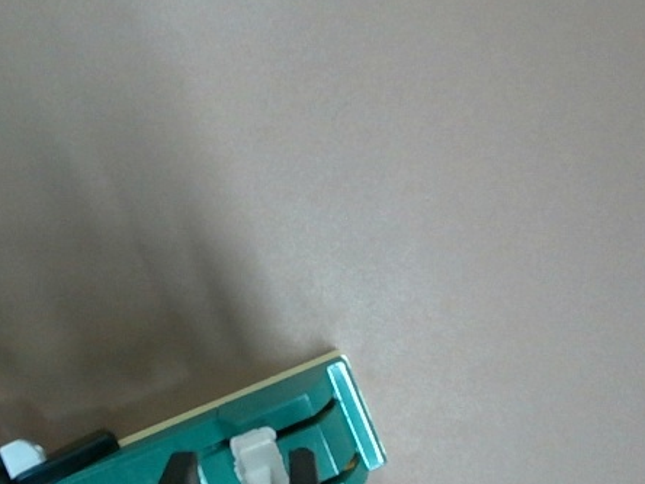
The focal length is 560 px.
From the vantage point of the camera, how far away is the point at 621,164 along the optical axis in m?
0.26

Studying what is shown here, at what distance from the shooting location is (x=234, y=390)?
0.23 metres

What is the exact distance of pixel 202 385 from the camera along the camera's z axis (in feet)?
0.74

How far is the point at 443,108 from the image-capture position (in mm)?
246

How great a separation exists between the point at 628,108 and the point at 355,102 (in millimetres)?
119

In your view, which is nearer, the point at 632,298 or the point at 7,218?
the point at 7,218

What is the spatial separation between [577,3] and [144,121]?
19.0 centimetres

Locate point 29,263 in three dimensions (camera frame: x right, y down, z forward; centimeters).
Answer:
(-11.9, 0.9, 21.8)

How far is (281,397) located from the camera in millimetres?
192

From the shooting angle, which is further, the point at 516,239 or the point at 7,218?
the point at 516,239

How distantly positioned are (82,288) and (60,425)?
5.7cm

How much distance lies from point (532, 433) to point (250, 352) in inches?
4.99

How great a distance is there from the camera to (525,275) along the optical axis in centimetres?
24.7

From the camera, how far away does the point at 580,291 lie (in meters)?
0.25

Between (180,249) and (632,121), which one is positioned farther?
(632,121)

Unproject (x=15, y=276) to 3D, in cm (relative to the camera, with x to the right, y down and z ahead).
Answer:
(-12.5, 1.4, 21.7)

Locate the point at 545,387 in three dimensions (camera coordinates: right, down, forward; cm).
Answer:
(9.6, 6.3, 24.6)

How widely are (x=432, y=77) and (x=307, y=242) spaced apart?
8.7cm

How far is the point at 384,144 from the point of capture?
242 mm

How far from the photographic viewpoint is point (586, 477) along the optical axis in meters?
0.25

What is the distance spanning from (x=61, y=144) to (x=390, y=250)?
142 mm
